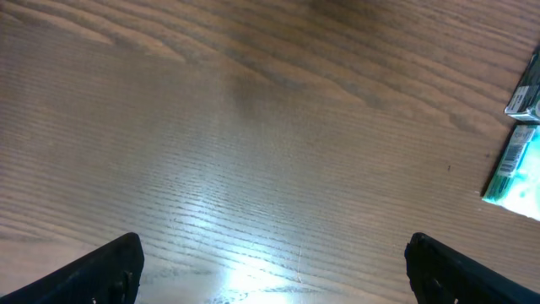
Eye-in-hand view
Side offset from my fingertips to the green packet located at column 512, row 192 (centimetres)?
right by 20.8
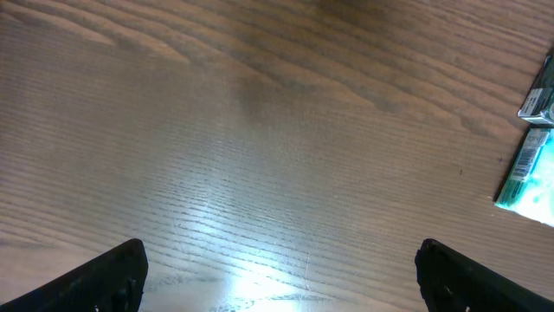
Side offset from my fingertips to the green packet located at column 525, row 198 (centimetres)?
right by 20.8
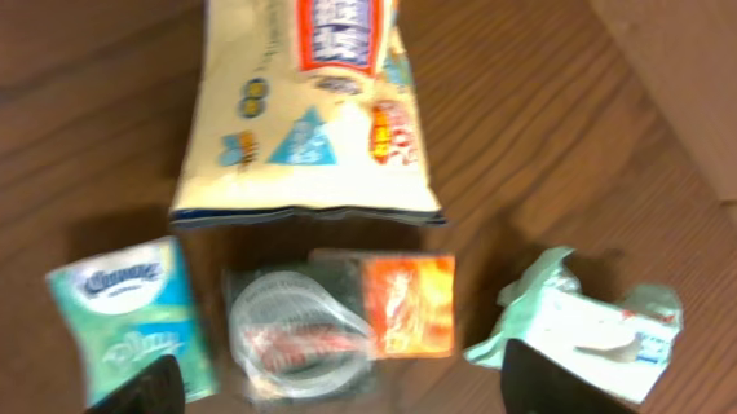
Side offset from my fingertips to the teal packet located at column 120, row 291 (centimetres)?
left by 9.0
